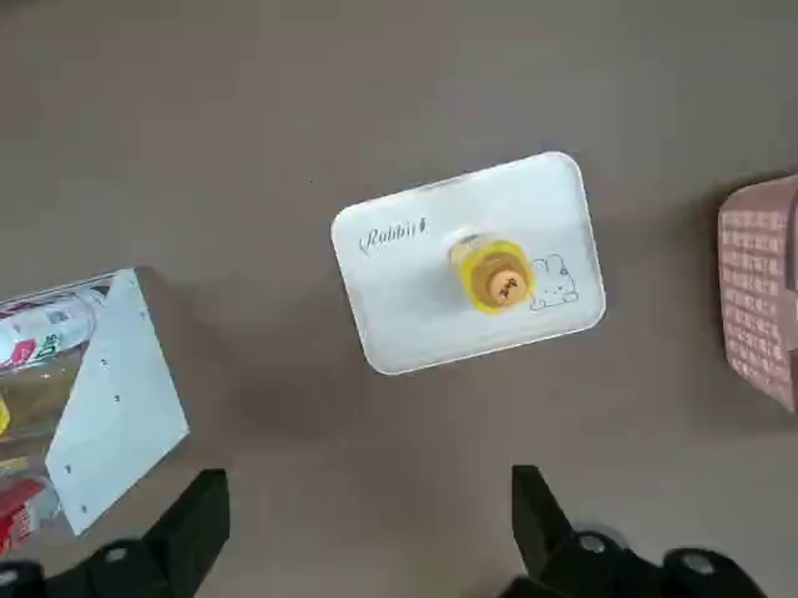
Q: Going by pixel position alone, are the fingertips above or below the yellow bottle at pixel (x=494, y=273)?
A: Below.
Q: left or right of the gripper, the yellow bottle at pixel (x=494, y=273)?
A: Right.
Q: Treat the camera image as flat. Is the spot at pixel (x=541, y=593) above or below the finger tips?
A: Below.
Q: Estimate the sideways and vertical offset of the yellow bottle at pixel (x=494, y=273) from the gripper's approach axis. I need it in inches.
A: Right: 3.3 in, then up: 1.9 in.
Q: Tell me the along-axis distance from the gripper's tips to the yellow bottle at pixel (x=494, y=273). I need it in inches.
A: 9.6 in.
